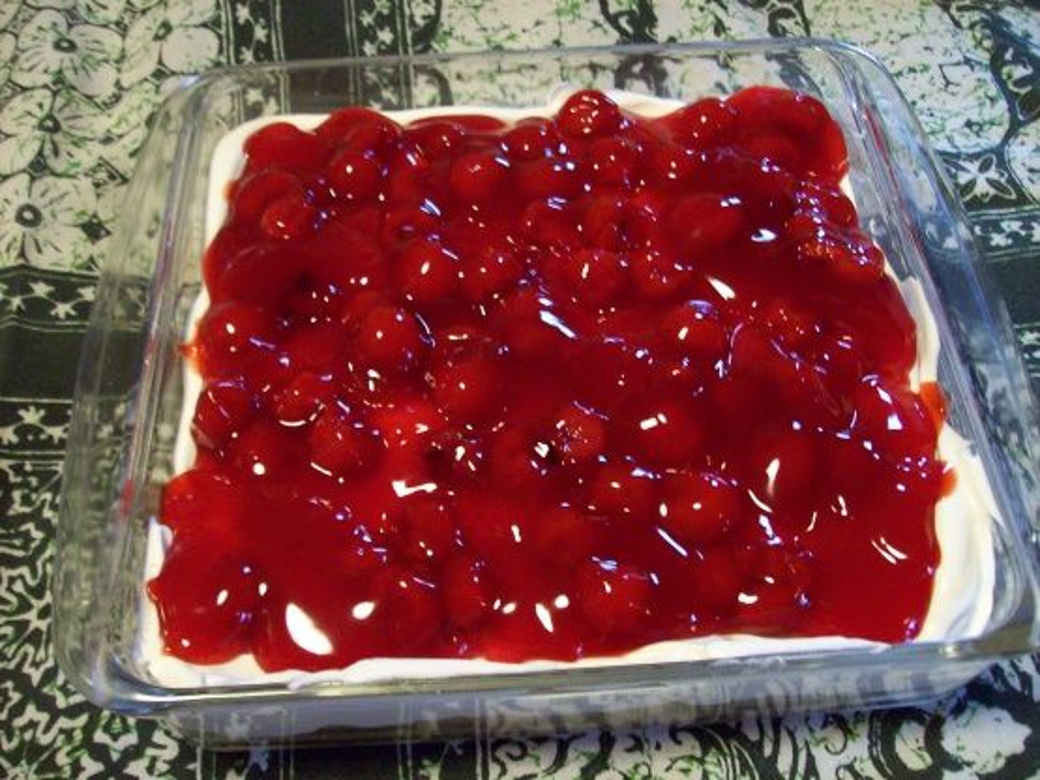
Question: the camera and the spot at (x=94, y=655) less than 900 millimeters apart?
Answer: yes

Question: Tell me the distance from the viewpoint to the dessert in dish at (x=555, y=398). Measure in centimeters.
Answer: The depth is 44.9 centimeters.

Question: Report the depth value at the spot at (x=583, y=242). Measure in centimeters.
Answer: Roughly 48.6 centimeters.

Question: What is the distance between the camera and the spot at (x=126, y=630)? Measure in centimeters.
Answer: About 43.1 centimeters.

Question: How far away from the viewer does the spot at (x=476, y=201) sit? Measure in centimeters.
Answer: Maybe 49.8 centimeters.

